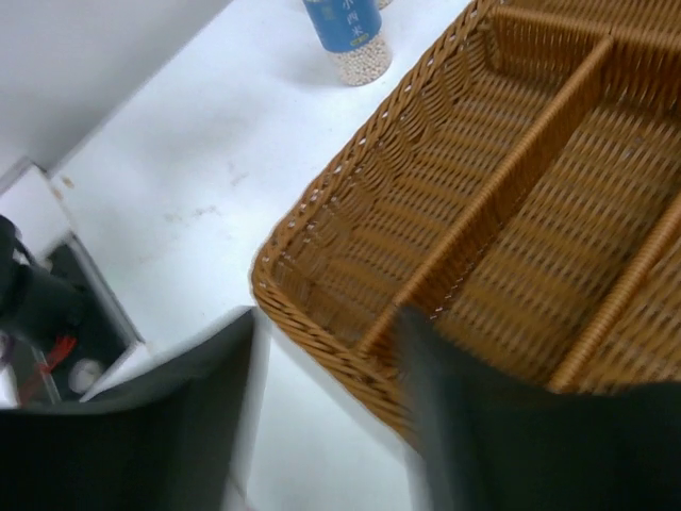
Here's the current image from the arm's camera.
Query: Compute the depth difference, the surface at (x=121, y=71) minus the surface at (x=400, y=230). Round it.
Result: Approx. 30 cm
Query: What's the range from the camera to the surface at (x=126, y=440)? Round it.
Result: Approx. 5 cm
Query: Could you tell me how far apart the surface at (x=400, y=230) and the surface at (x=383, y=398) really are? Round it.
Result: Approx. 14 cm
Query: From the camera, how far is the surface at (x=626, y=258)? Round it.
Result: Approx. 25 cm
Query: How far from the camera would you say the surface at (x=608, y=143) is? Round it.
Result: Approx. 28 cm
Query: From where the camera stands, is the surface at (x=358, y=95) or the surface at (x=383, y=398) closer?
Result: The surface at (x=383, y=398)
